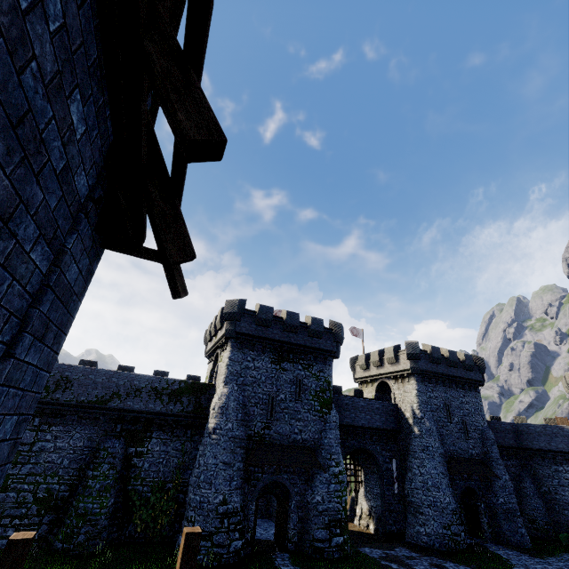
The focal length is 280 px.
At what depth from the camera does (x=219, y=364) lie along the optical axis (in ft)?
82.9

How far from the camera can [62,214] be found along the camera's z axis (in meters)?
2.27

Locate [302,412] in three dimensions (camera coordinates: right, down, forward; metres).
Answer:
(1.51, 10.55, 23.52)

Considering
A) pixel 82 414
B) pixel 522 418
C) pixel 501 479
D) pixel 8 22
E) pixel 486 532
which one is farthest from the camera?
pixel 522 418

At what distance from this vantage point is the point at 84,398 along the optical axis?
66.3ft

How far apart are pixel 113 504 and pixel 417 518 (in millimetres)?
24413

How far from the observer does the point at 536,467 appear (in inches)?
1254

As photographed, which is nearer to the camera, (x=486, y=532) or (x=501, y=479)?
(x=486, y=532)

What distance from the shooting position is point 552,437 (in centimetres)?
3170

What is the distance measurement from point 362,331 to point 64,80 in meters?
41.7

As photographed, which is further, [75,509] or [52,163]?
[75,509]

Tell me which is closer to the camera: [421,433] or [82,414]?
[82,414]

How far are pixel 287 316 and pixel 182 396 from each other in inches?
420

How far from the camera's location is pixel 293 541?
1956 centimetres

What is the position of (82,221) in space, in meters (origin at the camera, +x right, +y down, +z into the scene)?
(-1.83, -0.57, 2.58)

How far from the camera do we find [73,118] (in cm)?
204

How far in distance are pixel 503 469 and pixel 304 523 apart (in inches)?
894

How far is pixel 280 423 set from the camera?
883 inches

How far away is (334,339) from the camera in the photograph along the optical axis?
26.8m

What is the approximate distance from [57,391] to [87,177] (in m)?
23.7

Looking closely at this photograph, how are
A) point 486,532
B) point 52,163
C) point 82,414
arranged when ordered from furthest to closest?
point 486,532, point 82,414, point 52,163

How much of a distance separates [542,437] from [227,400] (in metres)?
36.3

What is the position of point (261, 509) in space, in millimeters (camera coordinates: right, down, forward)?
(-2117, 21042, 26562)
